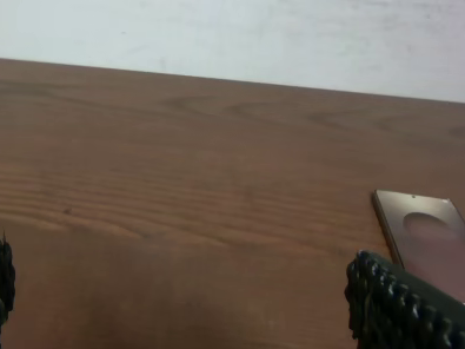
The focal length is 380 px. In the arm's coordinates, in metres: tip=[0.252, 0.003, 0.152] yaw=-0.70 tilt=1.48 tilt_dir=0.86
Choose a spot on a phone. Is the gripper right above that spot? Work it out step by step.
Phone: pixel (432, 242)
Spot straight below the gripper: below the picture
Offset right in the picture ≈ 0.227 m
Offset up in the picture ≈ 0.171 m
Picture right, in the arm's axes = (cos(yaw), sin(yaw)) = (cos(-0.70), sin(-0.70)) = (0.765, -0.644)
Picture up, in the arm's axes = (-sin(yaw), cos(yaw)) = (0.644, 0.765)
Move = offset right * picture right + offset up * picture up = 0.227 * (0.765, -0.644) + 0.171 * (0.644, 0.765) = (0.284, -0.015) m
New position = tip + move = (0.252, 0.003) + (0.284, -0.015) = (0.536, -0.012) m
Distance to move = sqrt(0.284^2 + (-0.015)^2) = 0.284 m
Lined up (within 0.02 m)? 0.284 >= 0.02, so no
